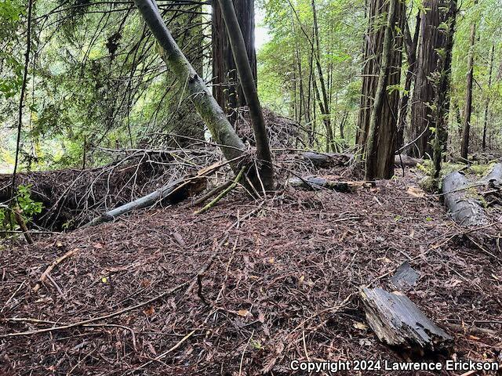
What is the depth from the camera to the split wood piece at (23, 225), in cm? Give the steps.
Edge pixels: (14, 207), (31, 243)
Real size across the view: about 38.2 cm
Apparent size = sqrt((31 - 14)^2 + (243 - 207)^2) = 40 px
Focal length: about 300 px
Depth = focal length * real size / apparent size = 300 * 38.2 / 40 = 286.5 cm
